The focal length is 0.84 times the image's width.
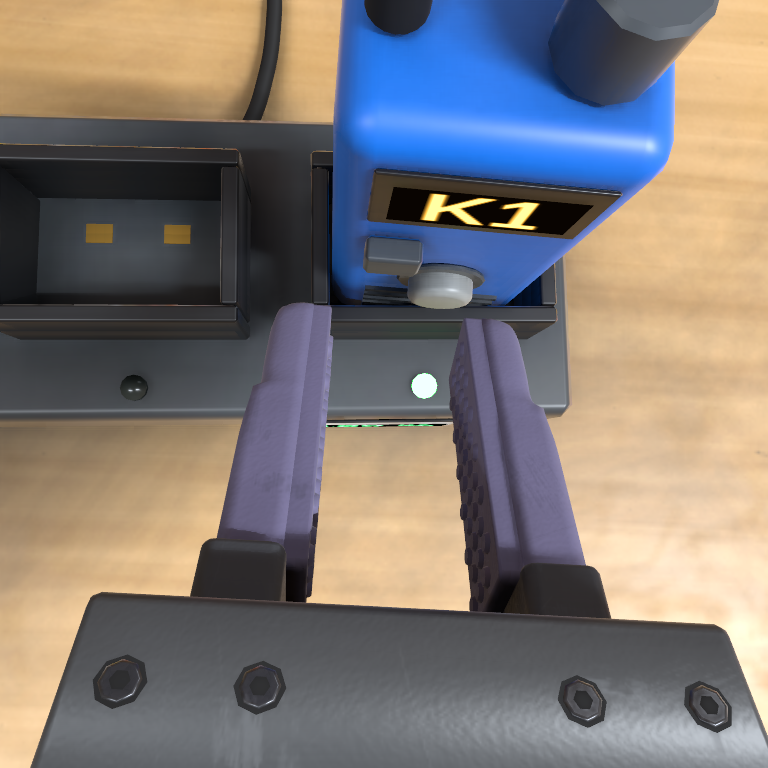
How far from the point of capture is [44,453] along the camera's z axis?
0.774 ft

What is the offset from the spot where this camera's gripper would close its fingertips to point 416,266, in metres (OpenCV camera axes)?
(0.005, -0.016, 0.006)

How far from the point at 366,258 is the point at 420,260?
0.011 meters

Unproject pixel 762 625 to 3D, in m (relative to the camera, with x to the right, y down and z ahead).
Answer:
(0.145, 0.093, 0.251)

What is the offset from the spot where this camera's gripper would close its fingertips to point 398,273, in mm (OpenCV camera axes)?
(1, -16, 12)

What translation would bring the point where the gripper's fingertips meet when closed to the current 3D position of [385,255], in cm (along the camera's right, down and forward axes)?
(-0.2, -1.8, 0.5)

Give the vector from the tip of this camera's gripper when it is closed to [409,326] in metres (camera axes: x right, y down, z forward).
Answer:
(0.006, -0.008, 0.058)

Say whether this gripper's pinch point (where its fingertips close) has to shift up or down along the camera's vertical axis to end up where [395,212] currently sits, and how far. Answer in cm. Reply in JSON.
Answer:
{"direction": "up", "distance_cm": 2.3}

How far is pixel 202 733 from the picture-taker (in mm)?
59

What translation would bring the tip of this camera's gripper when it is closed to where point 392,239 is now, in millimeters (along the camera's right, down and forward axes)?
(0, -22, 5)

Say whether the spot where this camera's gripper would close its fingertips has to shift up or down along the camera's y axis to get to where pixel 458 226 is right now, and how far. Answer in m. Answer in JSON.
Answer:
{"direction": "up", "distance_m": 0.022}

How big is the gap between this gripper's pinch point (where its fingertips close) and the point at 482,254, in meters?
0.032

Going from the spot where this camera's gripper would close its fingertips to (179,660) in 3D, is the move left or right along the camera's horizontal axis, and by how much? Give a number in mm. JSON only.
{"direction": "left", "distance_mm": 22}

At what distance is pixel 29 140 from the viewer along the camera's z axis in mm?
208

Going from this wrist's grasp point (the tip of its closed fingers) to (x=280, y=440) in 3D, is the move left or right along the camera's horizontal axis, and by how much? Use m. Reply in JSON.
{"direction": "left", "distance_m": 0.017}

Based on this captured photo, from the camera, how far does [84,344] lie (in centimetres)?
20.2

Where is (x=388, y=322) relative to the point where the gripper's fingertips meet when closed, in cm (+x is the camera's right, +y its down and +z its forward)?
(-0.1, -0.9, 5.3)

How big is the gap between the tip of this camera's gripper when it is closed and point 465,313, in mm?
59
